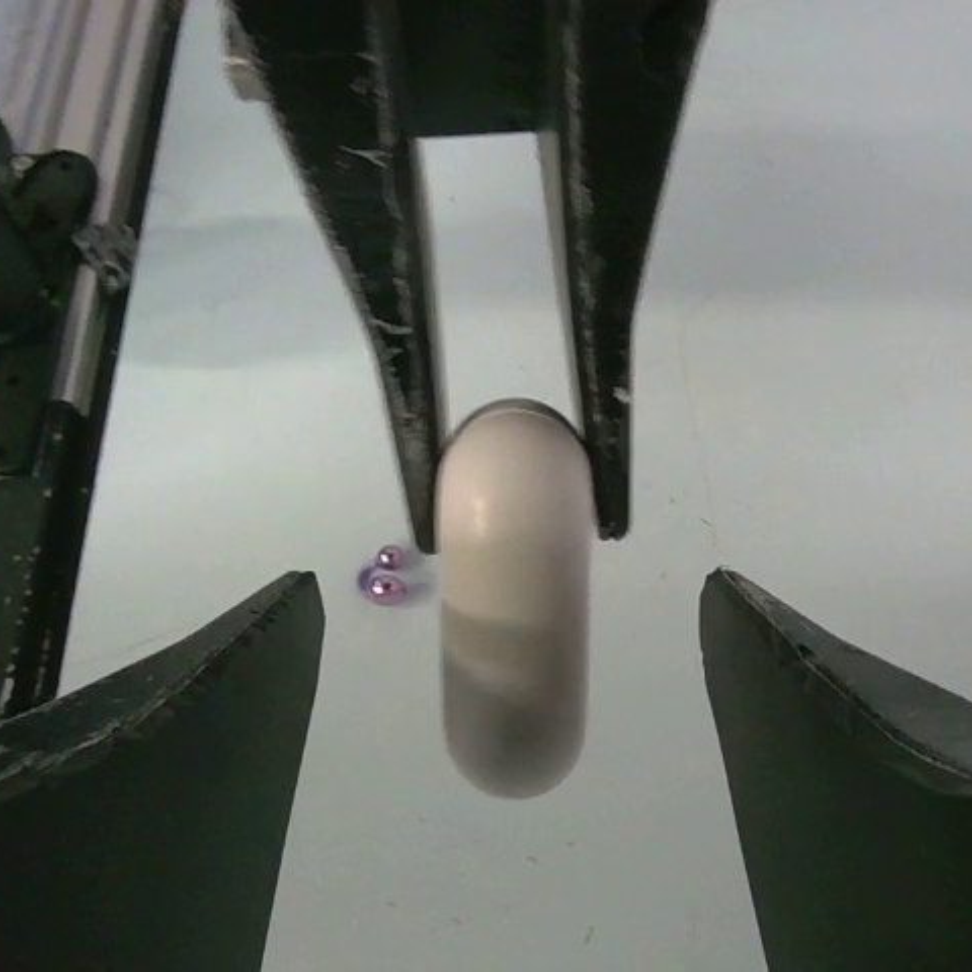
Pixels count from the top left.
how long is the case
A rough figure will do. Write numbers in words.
Six centimetres

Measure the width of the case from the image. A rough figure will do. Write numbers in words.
Two centimetres

